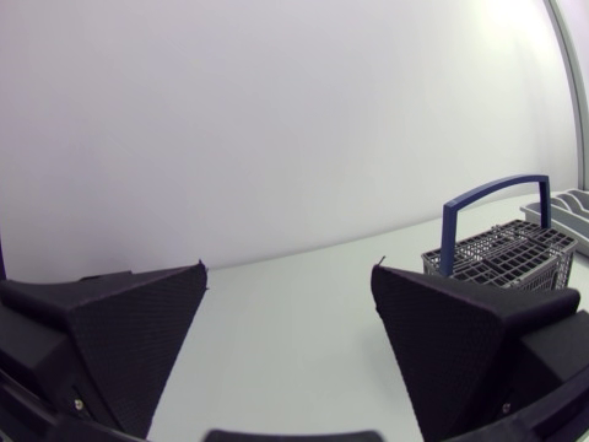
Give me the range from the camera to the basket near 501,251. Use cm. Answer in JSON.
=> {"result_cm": 31}
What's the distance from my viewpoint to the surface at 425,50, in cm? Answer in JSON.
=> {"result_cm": 71}
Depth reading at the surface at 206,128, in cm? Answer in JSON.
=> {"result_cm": 73}
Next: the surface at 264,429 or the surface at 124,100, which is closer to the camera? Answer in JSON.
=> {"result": "surface at 264,429"}
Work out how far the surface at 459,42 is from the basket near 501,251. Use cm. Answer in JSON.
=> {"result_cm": 82}
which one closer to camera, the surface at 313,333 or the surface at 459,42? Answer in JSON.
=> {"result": "surface at 313,333"}
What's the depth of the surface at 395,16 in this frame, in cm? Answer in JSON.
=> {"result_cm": 67}
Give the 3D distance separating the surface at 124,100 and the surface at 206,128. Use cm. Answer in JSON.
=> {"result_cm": 30}
